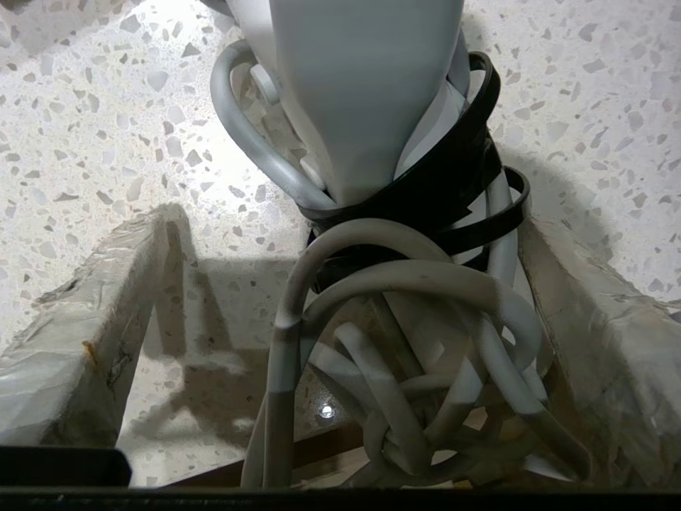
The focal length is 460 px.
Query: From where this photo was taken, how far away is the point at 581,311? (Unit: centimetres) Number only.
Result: 9.4
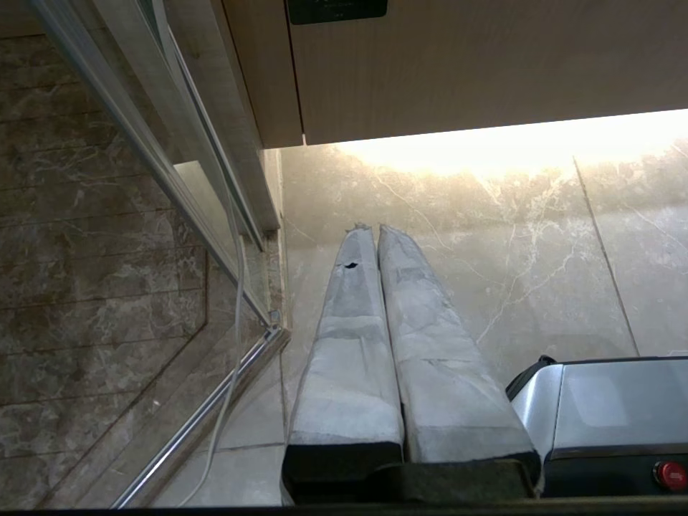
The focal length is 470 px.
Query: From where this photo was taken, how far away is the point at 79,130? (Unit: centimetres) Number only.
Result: 77.9
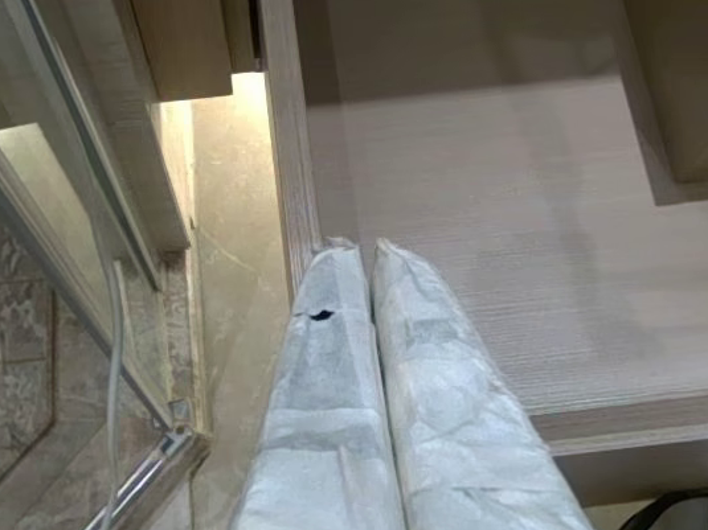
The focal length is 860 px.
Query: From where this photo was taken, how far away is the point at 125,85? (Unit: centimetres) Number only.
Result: 50.9
